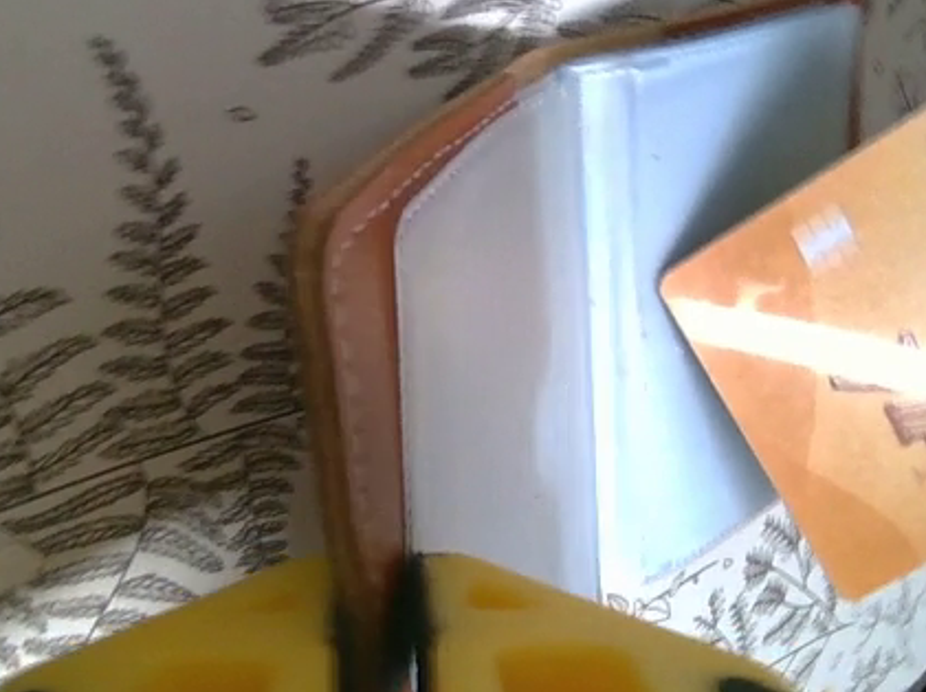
(1) how far is the wallet at pixel (517,414) off the gripper centerline, left or right? A rough figure will do.
Solution: Right by 2cm
(2) Find the depth of the leather cover at pixel (355,451). A rough figure will do.
Solution: 8cm
(3) Does the TCP fall short of the wallet at pixel (517,414) after 2cm along its heading?
Solution: Yes
(4) Please tell me if, in the camera image, the end effector must shift up or down to be aimed at the leather cover at pixel (355,451).
Solution: Up
